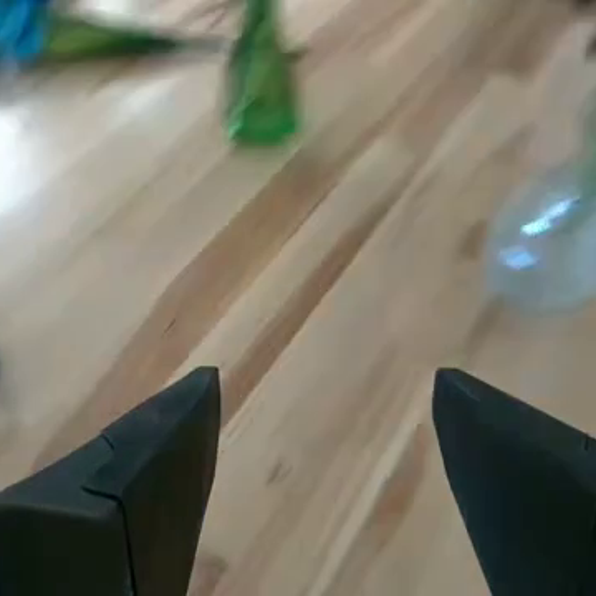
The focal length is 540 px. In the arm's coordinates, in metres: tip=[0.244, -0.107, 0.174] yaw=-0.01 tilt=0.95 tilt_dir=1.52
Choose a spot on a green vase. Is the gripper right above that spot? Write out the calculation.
Green vase: pixel (260, 80)
Going straight down, the gripper lands at: (286, 557)
Offset right in the image ≈ -0.020 m
Offset up in the image ≈ 0.316 m
Image right, in the arm's axes = (cos(yaw), sin(yaw)) = (cos(-0.01), sin(-0.01)) = (1.000, -0.010)
Image up, in the arm's axes = (-sin(yaw), cos(yaw)) = (0.010, 1.000)
Move = offset right × image right + offset up × image up = -0.020 × (1.000, -0.010) + 0.316 × (0.010, 1.000) = (-0.017, 0.316) m
Target = tip + move = (0.244, -0.107) + (-0.017, 0.316) = (0.227, 0.209) m
Length of the move = √((-0.017)² + 0.316²) = 0.316 m
Lined up (within 0.02 m)? 0.316 ≥ 0.02, so no
